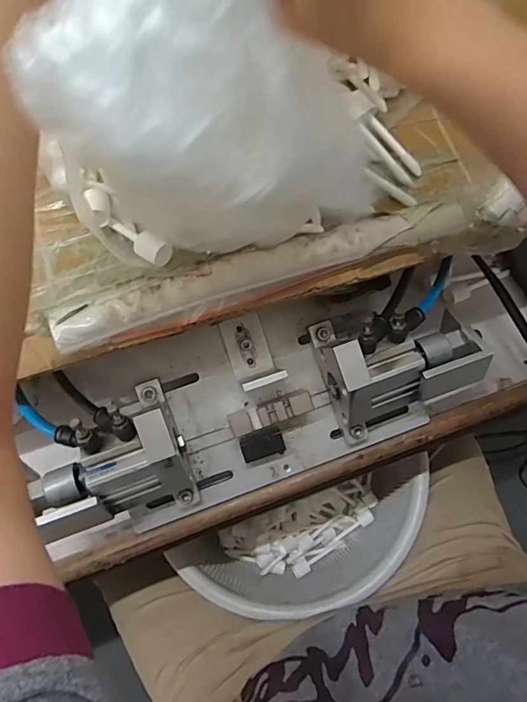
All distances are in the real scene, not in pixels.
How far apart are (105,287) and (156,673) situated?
18.02 inches

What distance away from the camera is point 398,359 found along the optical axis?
0.373m

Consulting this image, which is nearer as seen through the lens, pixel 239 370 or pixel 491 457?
pixel 239 370

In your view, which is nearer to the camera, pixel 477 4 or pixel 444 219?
pixel 477 4

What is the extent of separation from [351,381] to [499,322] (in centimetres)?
22.7

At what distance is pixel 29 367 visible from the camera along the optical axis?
0.321 meters

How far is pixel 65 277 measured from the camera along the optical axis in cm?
34.0

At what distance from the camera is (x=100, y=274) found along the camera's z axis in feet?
1.117

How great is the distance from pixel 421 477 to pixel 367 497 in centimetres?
11.2

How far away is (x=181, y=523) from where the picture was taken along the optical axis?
0.411 meters

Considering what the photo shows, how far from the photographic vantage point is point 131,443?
1.148 ft

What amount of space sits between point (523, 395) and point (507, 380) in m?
0.021

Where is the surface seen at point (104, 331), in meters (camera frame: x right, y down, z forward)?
(-0.107, -0.013, 0.317)

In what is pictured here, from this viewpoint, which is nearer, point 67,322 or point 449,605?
point 449,605

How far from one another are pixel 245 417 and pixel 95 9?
28.4 cm

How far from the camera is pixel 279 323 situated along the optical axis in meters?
0.425

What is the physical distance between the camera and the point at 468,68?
8.92 inches

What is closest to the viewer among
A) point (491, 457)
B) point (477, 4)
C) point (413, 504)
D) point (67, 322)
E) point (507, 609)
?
point (477, 4)

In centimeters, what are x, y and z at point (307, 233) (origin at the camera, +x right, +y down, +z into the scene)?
(3.2, -8.5, 33.9)

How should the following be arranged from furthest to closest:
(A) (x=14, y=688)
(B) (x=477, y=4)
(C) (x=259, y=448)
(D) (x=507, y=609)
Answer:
1. (C) (x=259, y=448)
2. (D) (x=507, y=609)
3. (B) (x=477, y=4)
4. (A) (x=14, y=688)

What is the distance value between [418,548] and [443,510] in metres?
0.056

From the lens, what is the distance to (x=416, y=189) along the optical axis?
0.365 metres

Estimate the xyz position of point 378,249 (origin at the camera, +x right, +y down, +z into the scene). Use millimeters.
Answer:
(82, -73, 336)
